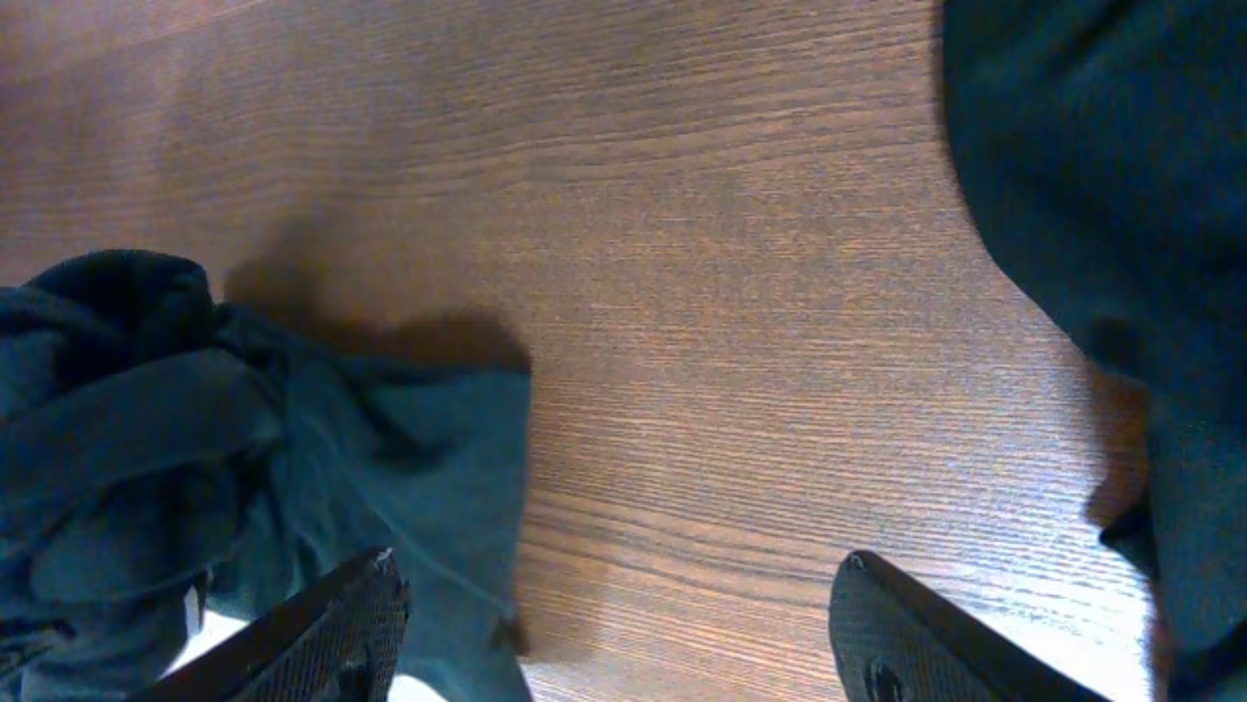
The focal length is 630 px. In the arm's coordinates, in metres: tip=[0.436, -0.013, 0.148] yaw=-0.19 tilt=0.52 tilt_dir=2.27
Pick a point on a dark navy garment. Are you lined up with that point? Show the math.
Dark navy garment: pixel (180, 513)
Spot straight below the gripper: (788, 401)
Error right in the picture ≈ -0.210 m
Error up in the picture ≈ -0.046 m
Picture right, in the arm's axes = (cos(yaw), sin(yaw)) = (cos(-0.19), sin(-0.19)) = (0.982, -0.189)
Picture up, in the arm's axes = (-sin(yaw), cos(yaw)) = (0.189, 0.982)
Move = error right * picture right + error up * picture up = -0.210 * (0.982, -0.189) + (-0.046) * (0.189, 0.982) = (-0.215, -0.005) m
Target = tip + move = (0.436, -0.013) + (-0.215, -0.005) = (0.221, -0.018) m
Length of the move = sqrt((-0.215)^2 + (-0.005)^2) = 0.215 m
Lined up (within 0.02 m)? 0.215 >= 0.02, so no
